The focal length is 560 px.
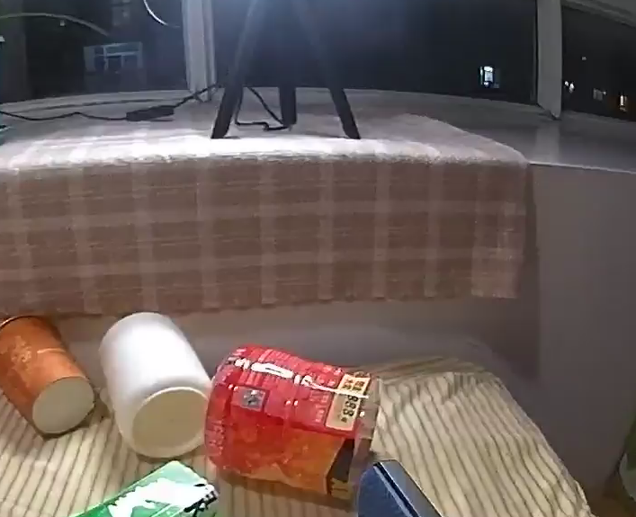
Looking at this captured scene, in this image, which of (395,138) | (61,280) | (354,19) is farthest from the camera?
(354,19)

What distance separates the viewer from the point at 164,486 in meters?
0.253

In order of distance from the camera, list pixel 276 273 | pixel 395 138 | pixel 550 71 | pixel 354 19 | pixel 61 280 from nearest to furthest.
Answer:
pixel 61 280, pixel 276 273, pixel 395 138, pixel 354 19, pixel 550 71

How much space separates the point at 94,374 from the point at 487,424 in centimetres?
32.8

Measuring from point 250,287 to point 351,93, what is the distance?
2.858 feet

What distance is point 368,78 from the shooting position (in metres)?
1.234

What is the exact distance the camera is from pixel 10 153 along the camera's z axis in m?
0.416

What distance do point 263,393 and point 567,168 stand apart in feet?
1.216

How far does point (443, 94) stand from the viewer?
1.288 metres

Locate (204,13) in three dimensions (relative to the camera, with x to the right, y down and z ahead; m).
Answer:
(-0.205, -0.513, 1.056)

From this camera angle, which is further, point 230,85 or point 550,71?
point 550,71

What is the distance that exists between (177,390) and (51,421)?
10.7 centimetres

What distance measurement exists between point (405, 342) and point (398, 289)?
5.6cm

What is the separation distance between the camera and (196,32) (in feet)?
3.497

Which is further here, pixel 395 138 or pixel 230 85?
pixel 395 138

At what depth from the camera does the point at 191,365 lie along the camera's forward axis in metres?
0.359

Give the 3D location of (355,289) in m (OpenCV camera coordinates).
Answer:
(0.033, 0.025, 0.473)

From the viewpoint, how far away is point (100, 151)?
0.414 meters

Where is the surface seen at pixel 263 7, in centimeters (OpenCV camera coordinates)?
(-3.7, -22.6, 46.3)

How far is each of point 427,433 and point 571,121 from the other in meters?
1.213

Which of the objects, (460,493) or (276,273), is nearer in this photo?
(460,493)

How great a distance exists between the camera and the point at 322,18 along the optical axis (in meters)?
1.162

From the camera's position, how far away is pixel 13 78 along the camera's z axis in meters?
1.031
